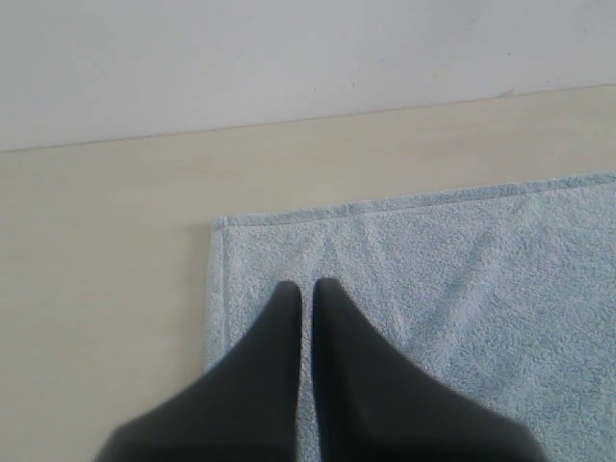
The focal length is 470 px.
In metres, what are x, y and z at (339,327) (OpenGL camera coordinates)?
(0.006, -0.022, -0.090)

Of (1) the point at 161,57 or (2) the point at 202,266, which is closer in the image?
(2) the point at 202,266

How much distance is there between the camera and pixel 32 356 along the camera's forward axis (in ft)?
1.393

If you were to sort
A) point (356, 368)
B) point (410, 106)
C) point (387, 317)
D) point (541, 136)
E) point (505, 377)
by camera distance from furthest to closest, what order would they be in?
point (410, 106)
point (541, 136)
point (387, 317)
point (505, 377)
point (356, 368)

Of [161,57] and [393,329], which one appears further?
[161,57]

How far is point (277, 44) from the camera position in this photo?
57.5cm

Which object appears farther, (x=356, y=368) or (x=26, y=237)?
(x=26, y=237)

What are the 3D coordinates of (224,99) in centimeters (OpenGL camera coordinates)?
(-10.6, 14.4, -62.1)

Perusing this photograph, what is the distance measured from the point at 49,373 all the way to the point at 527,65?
0.659 metres

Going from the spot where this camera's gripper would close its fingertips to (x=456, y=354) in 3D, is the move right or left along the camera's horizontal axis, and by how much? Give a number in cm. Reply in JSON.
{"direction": "right", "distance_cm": 12.5}

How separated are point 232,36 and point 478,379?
44.6 centimetres

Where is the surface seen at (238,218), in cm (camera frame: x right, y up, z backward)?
(-7.5, -1.0, -52.5)

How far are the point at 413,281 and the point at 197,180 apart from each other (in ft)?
0.938

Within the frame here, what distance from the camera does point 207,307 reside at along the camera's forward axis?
1.470 feet

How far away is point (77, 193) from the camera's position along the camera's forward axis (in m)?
0.575

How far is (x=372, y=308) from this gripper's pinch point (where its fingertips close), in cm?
32.6

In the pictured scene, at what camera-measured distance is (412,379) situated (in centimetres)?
7.2

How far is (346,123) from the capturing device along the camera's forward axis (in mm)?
647

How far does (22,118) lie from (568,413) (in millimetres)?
666

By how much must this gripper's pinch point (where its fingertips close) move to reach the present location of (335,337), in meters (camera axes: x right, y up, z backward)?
(0.004, 0.009, 0.033)

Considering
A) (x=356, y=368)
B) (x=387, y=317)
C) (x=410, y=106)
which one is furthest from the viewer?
(x=410, y=106)

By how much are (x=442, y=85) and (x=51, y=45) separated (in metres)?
0.485

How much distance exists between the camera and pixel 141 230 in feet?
1.723

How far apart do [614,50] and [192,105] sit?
568 millimetres

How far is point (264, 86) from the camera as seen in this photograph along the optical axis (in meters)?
0.614

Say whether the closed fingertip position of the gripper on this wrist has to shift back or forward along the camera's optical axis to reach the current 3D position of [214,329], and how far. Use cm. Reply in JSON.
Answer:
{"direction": "forward", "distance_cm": 31.1}

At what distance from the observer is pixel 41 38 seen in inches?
21.08
